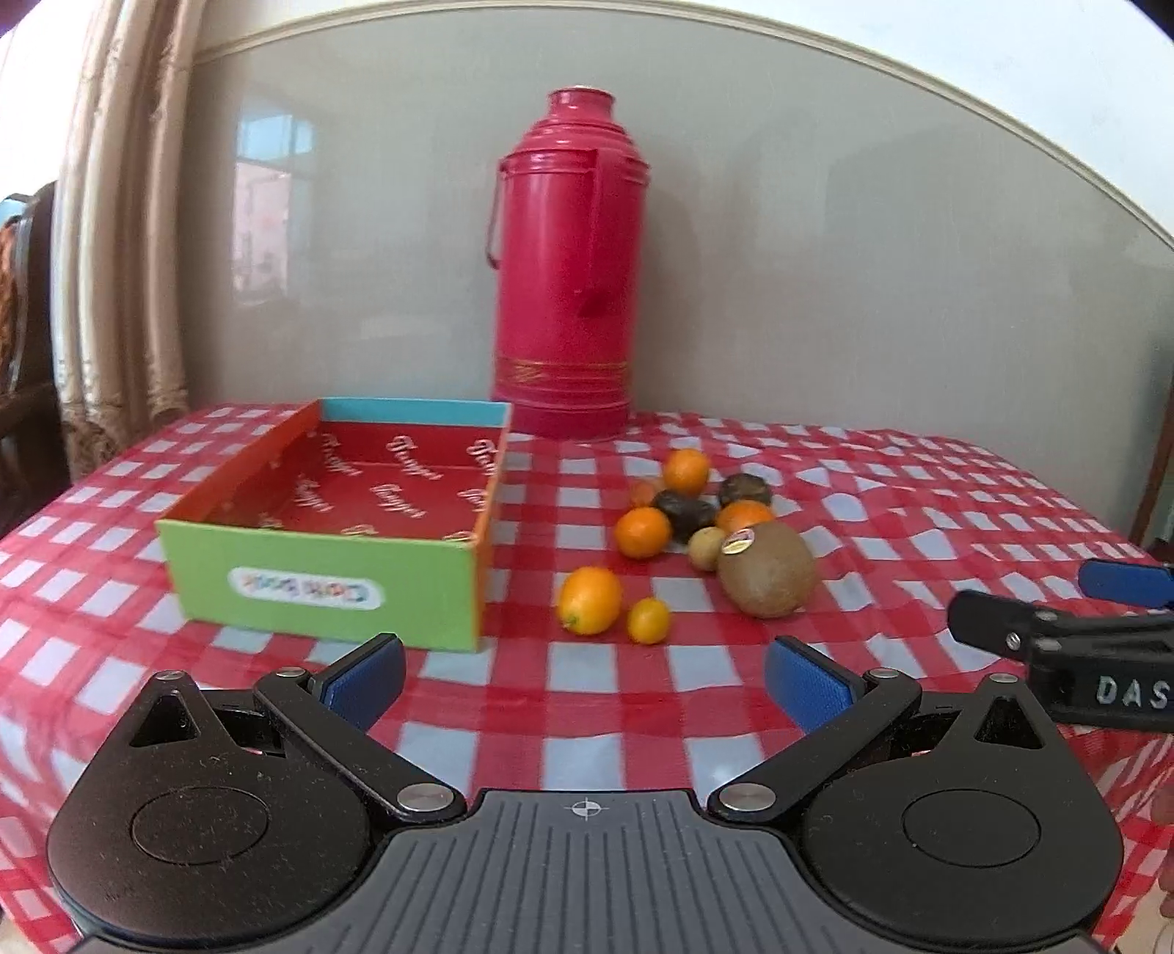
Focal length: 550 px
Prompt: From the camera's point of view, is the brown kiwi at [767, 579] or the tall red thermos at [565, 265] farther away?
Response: The tall red thermos

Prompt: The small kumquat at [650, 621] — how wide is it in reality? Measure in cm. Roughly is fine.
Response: 2 centimetres

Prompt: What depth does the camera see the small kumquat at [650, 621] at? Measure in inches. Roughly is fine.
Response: 10 inches

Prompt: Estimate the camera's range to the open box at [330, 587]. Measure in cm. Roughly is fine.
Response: 22 centimetres

